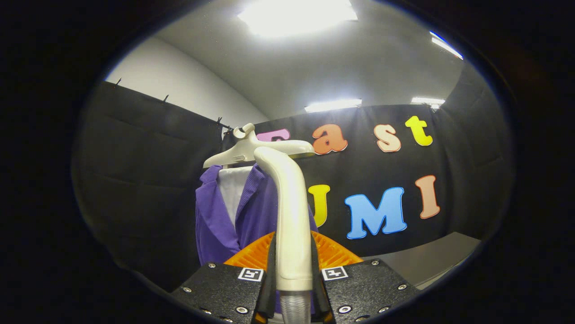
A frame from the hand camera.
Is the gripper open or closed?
The gripper looks partly open, with its jaws on either side of a cream-coloured object.

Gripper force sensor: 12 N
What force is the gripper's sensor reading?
12 N

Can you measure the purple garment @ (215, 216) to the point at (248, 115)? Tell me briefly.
About 286.9 centimeters, straight-line.

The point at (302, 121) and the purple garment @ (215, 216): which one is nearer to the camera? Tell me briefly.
It's the purple garment @ (215, 216).

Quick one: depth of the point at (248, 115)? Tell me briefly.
Around 274.1 centimeters.

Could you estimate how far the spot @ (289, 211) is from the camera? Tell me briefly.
Estimated at 12.7 centimeters.

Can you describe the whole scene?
A wrist or hand-held gripper camera looks through a round fisheye view at a purple garment on a pale hanger in front of black fabric walls. Colourful cut-out letters are fixed to the back wall, and bright lights shine from the ceiling. A long, curved, cream-coloured object rises from between the gripper's jaws.

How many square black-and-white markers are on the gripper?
There are two square markers on the gripper.

